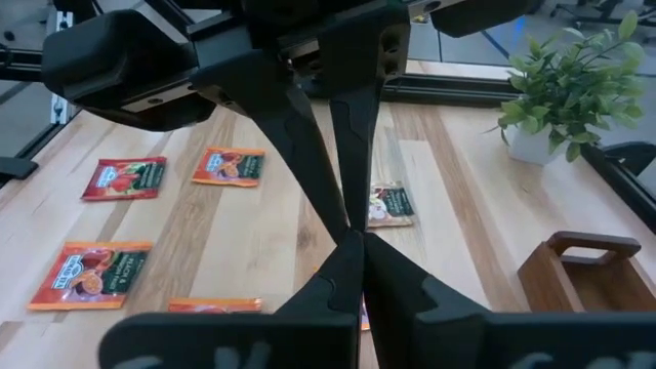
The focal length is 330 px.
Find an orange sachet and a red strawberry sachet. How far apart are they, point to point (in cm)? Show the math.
Orange sachet: at (96, 268), depth ~ 28.9 cm
Red strawberry sachet: at (126, 178), depth ~ 37.5 cm
Offset across the image ~ 8.4 cm
Depth offset = 37.5 - 28.9 = 8.6 cm
Total distance = sqrt(offset across the image**2 + depth offset**2) = sqrt(8.4**2 + 8.6**2) = 12.0 cm
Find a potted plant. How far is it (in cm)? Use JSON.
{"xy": [579, 86], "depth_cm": 36.0}
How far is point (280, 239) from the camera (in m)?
0.332
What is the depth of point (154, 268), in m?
0.298
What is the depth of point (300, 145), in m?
0.126
